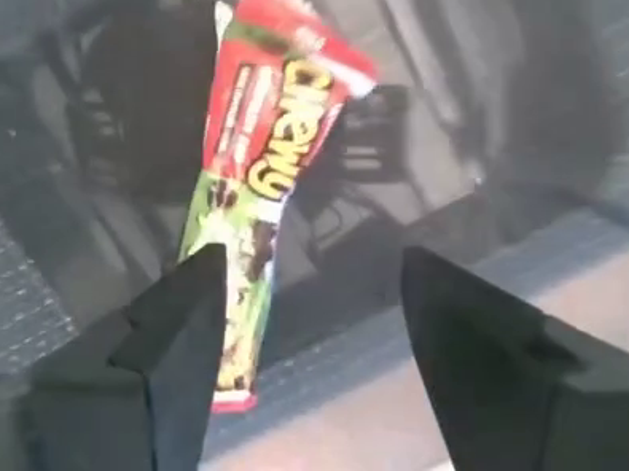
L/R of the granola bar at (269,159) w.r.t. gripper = left
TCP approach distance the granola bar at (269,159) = 2.4 centimeters
